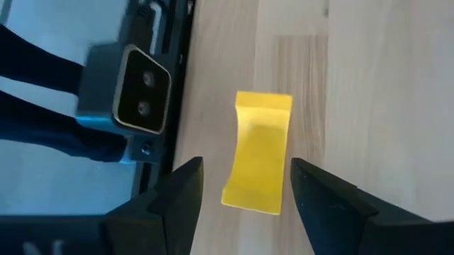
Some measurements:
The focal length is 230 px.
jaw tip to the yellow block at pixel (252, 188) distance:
15mm
